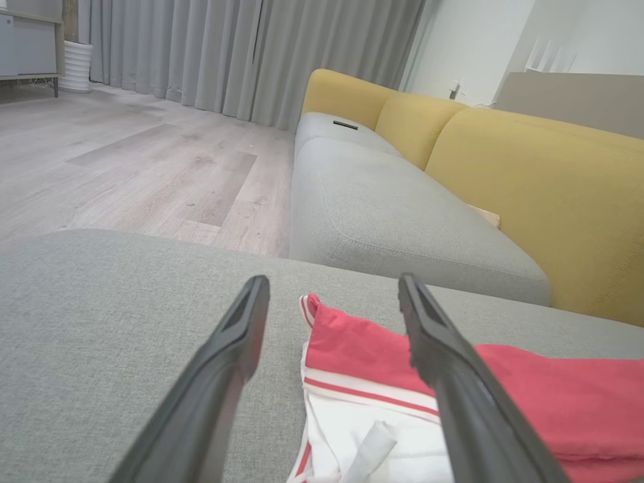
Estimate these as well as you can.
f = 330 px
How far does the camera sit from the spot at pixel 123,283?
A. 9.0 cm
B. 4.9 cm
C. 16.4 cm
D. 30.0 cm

D

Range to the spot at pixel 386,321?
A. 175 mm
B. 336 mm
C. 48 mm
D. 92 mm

B

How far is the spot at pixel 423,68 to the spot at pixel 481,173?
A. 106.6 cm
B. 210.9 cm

B

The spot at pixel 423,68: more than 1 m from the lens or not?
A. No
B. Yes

B

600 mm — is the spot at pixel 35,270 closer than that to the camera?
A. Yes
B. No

A

